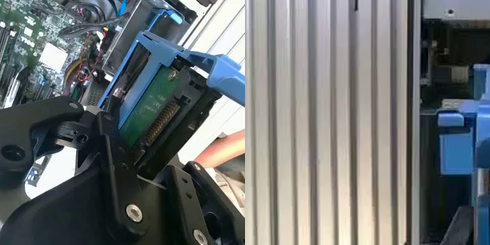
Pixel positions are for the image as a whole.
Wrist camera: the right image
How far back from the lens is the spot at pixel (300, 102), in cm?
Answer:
47.5 cm.
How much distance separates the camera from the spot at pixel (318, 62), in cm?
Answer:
46.9 cm.
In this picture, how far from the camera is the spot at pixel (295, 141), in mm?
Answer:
480 mm.
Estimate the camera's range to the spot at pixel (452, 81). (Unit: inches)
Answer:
13.2 in.
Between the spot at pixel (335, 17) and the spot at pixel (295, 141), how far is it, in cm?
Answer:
12.1 cm.
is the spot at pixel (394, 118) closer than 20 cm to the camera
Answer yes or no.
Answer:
No.
